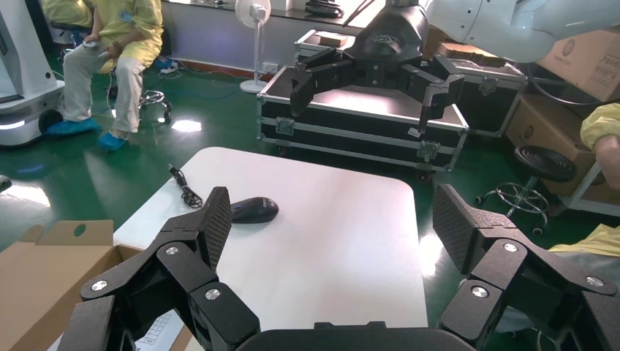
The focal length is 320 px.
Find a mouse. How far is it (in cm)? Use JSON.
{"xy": [254, 210], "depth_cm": 64.8}
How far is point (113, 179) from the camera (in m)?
1.87
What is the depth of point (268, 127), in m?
2.05
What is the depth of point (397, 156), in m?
1.98
